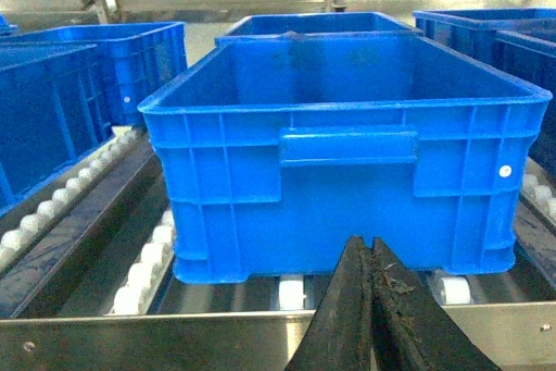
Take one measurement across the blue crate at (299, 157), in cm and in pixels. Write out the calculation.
Physical span ≈ 29.8 cm
Endpoints: (162, 162), (526, 149)
Apparent span = √((526 − 162)² + (162 − 149)²) = 364 px
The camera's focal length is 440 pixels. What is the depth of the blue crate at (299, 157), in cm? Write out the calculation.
Depth = focal length × physical span / apparent span = 440 × 29.8 / 364 = 36.0 cm
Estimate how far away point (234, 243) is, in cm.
38.7
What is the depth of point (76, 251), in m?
0.449
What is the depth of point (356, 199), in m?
0.369
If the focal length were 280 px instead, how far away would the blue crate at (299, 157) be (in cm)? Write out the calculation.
Depth = focal length × physical span / apparent span = 280 × 29.8 / 364 = 22.9 cm
